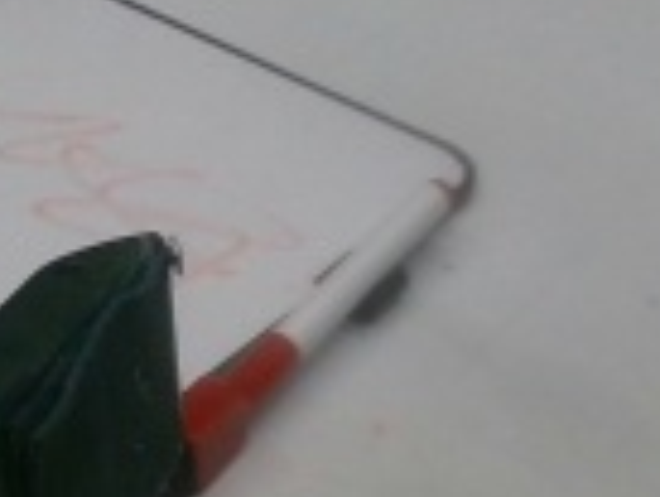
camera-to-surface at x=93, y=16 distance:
38 cm.
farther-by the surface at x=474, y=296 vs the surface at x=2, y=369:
20 cm.
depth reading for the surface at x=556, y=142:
34 cm.
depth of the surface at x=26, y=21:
37 cm.
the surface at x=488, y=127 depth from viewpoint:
35 cm.
